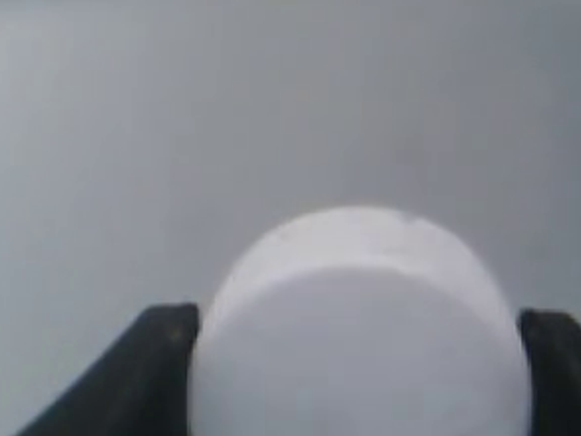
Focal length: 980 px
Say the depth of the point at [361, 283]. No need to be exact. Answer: approximately 10 cm
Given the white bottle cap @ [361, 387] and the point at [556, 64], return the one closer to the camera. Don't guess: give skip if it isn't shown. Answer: the white bottle cap @ [361, 387]
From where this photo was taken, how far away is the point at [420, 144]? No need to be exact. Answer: approximately 19 cm
